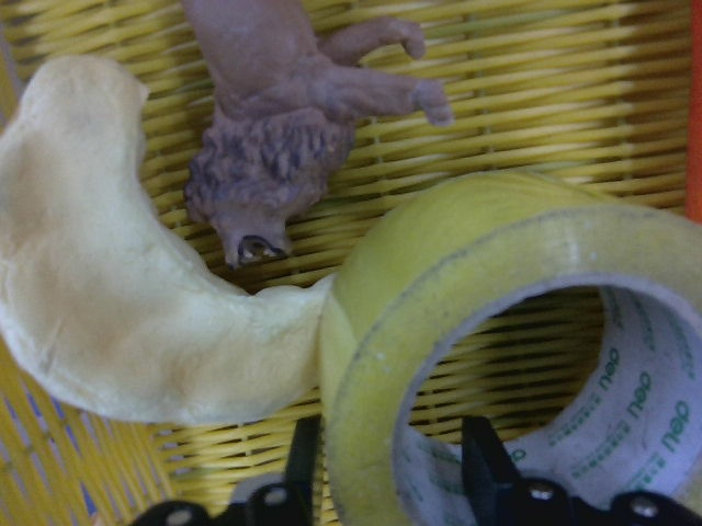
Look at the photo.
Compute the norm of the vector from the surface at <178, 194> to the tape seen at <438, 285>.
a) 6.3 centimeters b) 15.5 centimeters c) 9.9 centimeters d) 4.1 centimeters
c)
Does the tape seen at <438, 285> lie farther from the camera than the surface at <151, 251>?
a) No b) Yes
a)
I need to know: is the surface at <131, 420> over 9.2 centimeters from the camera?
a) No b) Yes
b)
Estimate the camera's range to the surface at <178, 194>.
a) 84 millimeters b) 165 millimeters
b)
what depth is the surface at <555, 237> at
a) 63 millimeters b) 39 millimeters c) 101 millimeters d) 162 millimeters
c)
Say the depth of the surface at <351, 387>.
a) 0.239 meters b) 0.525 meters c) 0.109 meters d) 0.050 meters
c)
